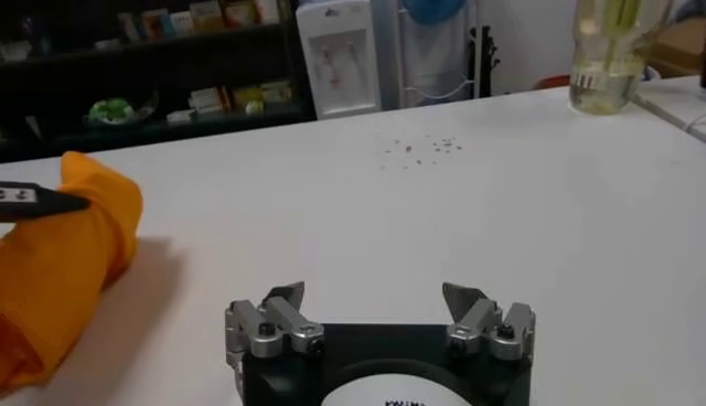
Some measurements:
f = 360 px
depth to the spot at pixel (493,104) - 60 centimeters
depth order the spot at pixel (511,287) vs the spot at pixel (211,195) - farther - the spot at pixel (211,195)
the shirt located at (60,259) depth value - 25 centimeters
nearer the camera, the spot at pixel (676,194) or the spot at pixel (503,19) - the spot at pixel (676,194)
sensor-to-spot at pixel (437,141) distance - 52 centimeters
